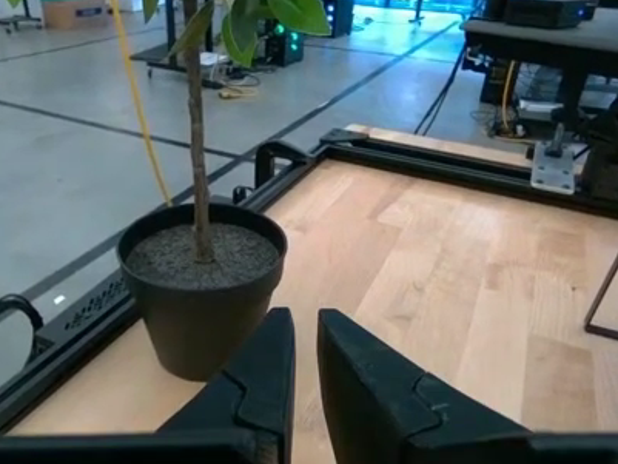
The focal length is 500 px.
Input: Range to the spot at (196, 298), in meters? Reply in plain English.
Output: The camera is 0.31 m from the spot at (196, 298).
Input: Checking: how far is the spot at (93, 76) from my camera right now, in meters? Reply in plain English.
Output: It's about 4.28 m away.
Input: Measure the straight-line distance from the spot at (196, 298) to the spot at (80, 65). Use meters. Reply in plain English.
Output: I'd say 5.00 m.
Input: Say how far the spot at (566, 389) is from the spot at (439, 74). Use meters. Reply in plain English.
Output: About 4.81 m apart.
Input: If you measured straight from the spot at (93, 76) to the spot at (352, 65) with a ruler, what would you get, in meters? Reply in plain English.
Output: Best guess: 2.45 m.
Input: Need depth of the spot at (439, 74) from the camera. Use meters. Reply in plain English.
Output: 4.82 m from the camera.
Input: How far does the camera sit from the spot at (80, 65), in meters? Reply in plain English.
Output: Close to 4.55 m.
